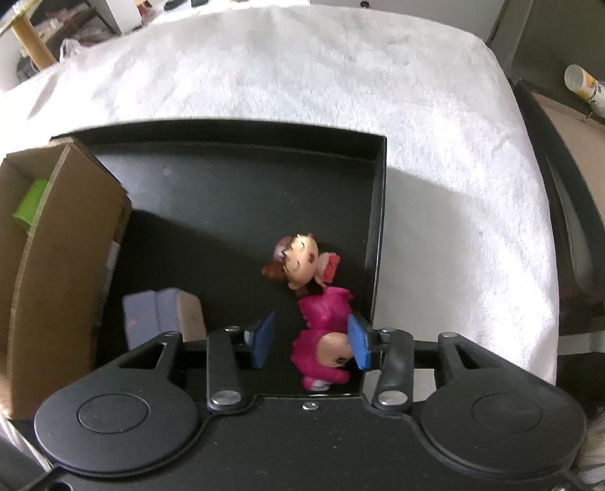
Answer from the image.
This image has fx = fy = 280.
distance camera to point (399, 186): 8.7 inches.
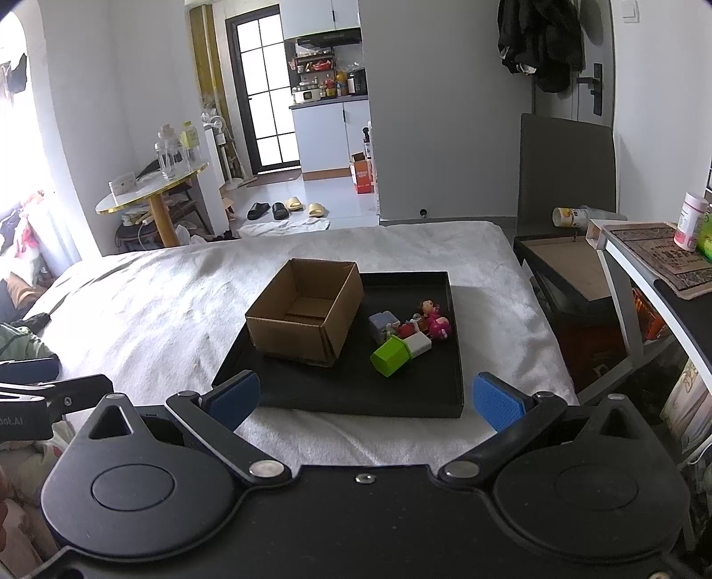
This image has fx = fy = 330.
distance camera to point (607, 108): 31.4 inches.
